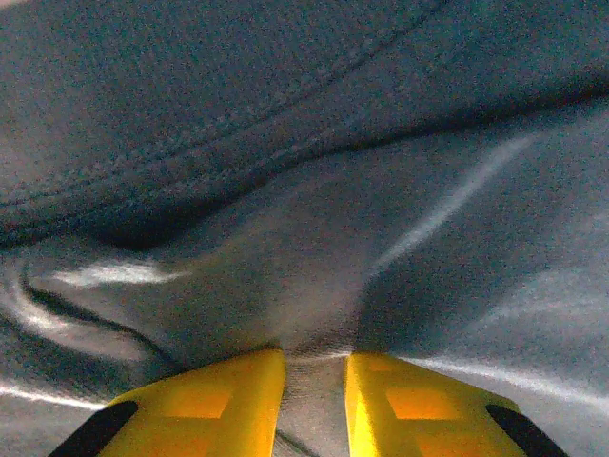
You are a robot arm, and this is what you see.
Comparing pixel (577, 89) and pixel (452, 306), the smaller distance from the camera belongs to pixel (577, 89).
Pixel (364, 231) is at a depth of 2.9 inches.
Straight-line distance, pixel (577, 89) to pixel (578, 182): 0.7 inches.
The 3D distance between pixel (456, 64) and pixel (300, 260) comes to 1.8 inches.
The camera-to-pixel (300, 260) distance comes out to 3.0 inches.
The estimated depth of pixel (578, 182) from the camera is 2.9 inches.
